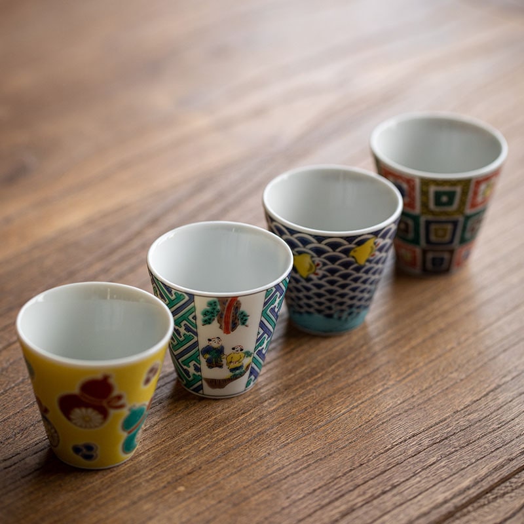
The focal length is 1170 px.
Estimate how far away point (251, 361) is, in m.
0.524
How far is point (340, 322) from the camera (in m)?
0.573
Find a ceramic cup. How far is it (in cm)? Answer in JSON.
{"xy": [93, 366], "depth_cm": 44.8}
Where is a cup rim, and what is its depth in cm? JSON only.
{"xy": [97, 362], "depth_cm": 45.0}
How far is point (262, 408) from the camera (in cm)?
52.4
